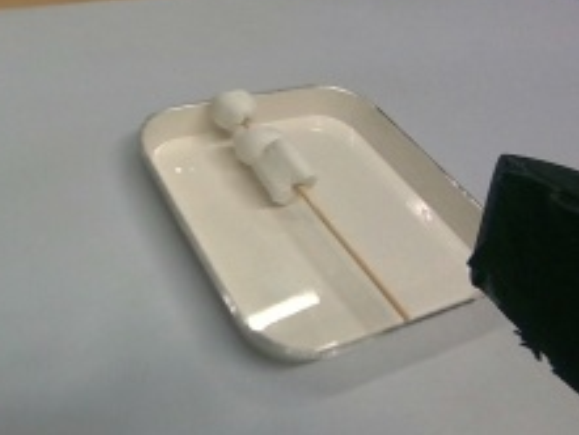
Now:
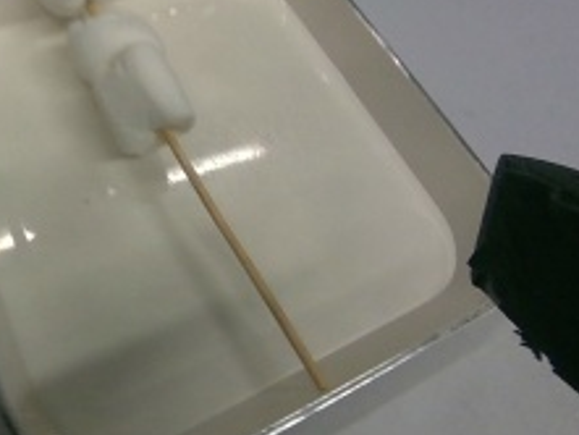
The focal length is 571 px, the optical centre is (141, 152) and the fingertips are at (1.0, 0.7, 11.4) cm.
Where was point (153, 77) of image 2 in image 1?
[292, 154]
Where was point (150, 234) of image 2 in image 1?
[292, 247]
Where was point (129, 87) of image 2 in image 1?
[279, 161]
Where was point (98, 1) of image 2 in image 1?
[250, 120]
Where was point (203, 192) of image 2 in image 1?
[321, 225]
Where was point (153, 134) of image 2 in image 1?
[292, 190]
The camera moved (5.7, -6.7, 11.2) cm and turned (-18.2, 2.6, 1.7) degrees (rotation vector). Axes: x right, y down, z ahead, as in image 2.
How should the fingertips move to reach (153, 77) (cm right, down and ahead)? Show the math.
Same point in image 1: (292, 154)
Lens distortion: small
Without the rotation = (292, 154) rotated by (18.2, -2.6, -1.7) degrees = (269, -37)
Disparity in x = 269 - 153 = 116 px
Pixels from centre = 269 - 141 = 128 px
Depth = (focal length * move right - pixels from centre * move ahead) / disparity = (571 * 5.7 - 128 * 11.2) / 116 = (3254.7 - 1433.6) / 116 = 1821.1 / 116 = 15.7 cm
Right of the camera = (x - centre x) * depth / focal length = (153 - 141) * 15.7 / 571 = 0.3 cm
Down from the camera = (y - centre y) * depth / focal length = (77 - 152) * 15.7 / 571 = -2.1 cm
From the fingertips = (right, down, depth) - fingertips = (0.3, -2.1, 15.7) - (1.0, 0.7, 11.4) = (-0.7, -2.8, 4.3) cm
If I closed now, would that point be between the fingertips? no
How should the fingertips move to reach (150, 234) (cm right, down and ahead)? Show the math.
Same point in image 1: (292, 247)
Lens distortion: small
Without the rotation = (292, 247) rotated by (18.2, -2.6, -1.7) degrees = (264, 60)
Disparity in y = 60 - 234 = -174 px
Pixels from centre = 60 - 152 = -92 px
Depth = (focal length * move down - pixels from centre * move ahead) / disparity = (571 * (-6.7) - (-92) * 11.2) / (-174) = (-3825.7 - (-1030.4)) / (-174) = -2795.3 / (-174) = 16.1 cm
Right of the camera = (x - centre x) * depth / focal length = (150 - 141) * 16.1 / 571 = 0.3 cm
Down from the camera = (y - centre y) * depth / focal length = (234 - 152) * 16.1 / 571 = 2.3 cm
From the fingertips = (right, down, depth) - fingertips = (0.3, 2.3, 16.1) - (1.0, 0.7, 11.4) = (-0.7, 1.6, 4.7) cm
If I closed now, would that point be between the fingertips? no
